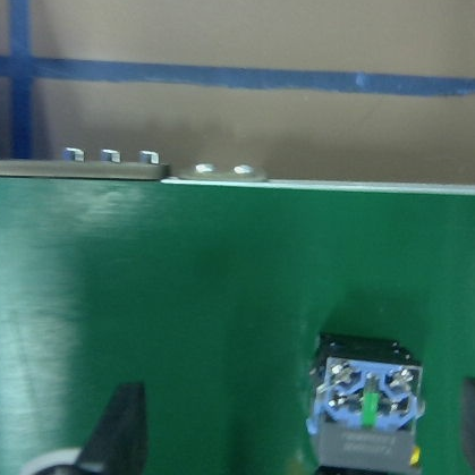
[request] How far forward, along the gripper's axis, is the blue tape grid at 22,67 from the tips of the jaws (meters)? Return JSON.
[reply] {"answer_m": 0.111}
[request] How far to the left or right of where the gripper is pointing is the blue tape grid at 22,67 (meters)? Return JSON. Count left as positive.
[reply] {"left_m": 0.130}
